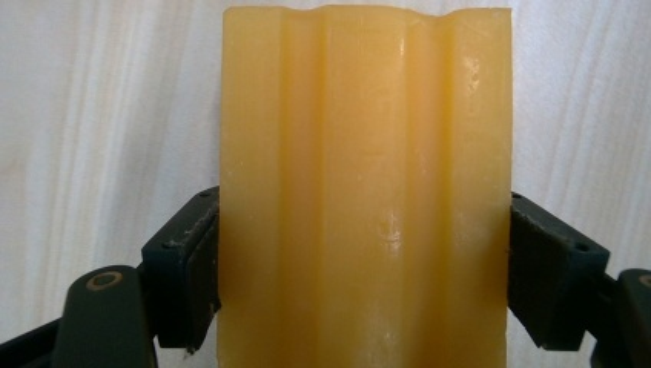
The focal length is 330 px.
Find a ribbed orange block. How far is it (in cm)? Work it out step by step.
Pixel: (364, 172)
Opposite edges: (221, 187), (508, 187)
Size in pixels = 508 - 221 = 287 px
Actual size: about 6.7 cm
Distance = focal length * actual size / size in pixels = 330 * 6.7 / 287 = 7.7 cm
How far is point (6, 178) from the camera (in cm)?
12.0
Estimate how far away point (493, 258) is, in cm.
7.6
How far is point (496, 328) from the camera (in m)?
0.076
